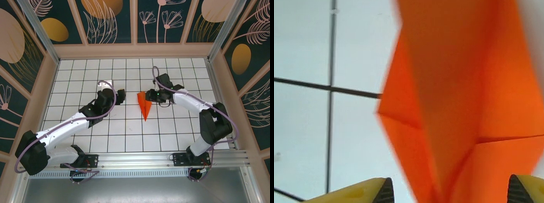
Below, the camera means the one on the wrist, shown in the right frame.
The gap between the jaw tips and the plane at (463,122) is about 3 inches.
